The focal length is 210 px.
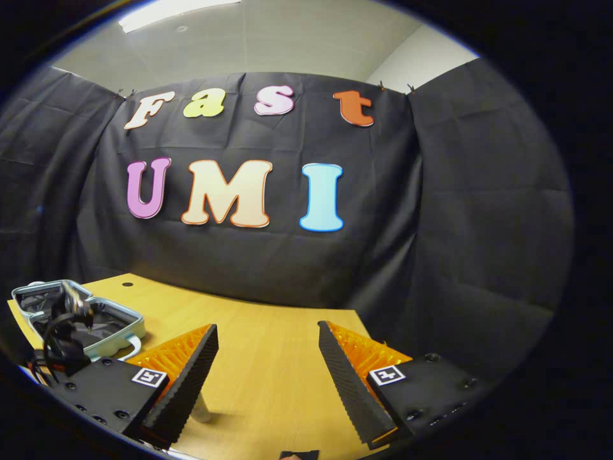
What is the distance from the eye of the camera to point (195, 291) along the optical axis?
0.732 meters

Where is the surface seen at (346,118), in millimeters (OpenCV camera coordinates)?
(215, -594, 827)

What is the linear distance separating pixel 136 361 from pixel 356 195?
0.835 m

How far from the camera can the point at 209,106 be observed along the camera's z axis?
2.472 feet

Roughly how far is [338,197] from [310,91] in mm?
658

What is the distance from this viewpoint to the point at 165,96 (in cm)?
72.8

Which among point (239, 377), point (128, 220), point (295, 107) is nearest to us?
point (239, 377)

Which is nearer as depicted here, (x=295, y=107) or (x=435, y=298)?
(x=435, y=298)

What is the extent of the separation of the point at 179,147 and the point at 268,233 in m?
0.609

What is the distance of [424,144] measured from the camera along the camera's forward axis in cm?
81.4

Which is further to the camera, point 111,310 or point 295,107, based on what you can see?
point 295,107

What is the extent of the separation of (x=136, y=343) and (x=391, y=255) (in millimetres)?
949

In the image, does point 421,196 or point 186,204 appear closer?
point 186,204

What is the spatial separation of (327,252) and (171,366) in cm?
72.9

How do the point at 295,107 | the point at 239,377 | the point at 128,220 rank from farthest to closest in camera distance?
1. the point at 295,107
2. the point at 128,220
3. the point at 239,377

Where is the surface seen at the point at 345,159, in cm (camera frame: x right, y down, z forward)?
(17.6, -33.6, 81.0)

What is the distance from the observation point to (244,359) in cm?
38.7

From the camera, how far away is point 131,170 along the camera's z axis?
65.5cm

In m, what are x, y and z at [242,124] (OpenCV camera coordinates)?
(-0.260, -0.543, 0.769)

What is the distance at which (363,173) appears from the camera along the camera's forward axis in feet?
2.666

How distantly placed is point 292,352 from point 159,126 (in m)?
1.235

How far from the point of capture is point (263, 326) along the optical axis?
0.567 metres

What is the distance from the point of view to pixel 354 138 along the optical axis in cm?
82.1
